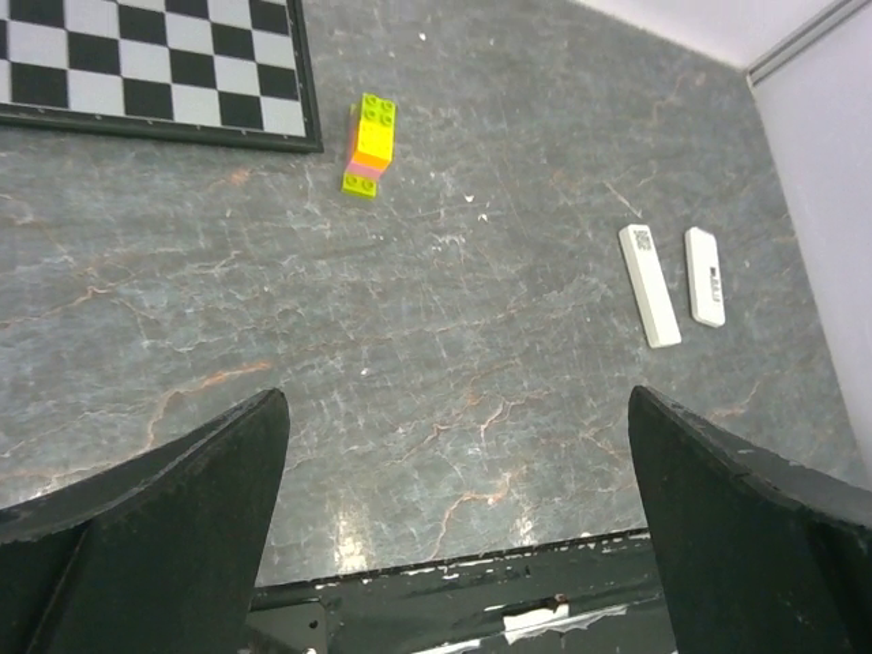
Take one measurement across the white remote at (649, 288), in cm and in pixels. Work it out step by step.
True span ≈ 15.1 cm
Endpoints: (631, 224), (666, 345)
Span in pixels = √((666 - 631)² + (345 - 224)²) = 126 px
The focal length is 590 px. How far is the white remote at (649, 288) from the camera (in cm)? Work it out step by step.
Depth = focal length · true span / span in pixels = 590 · 15.1 / 126 = 70.7 cm
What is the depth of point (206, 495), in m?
0.101
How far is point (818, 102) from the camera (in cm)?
94.4
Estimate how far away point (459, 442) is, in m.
0.530
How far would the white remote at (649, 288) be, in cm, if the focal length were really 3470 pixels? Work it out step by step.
Depth = focal length · true span / span in pixels = 3470 · 15.1 / 126 = 415.8 cm
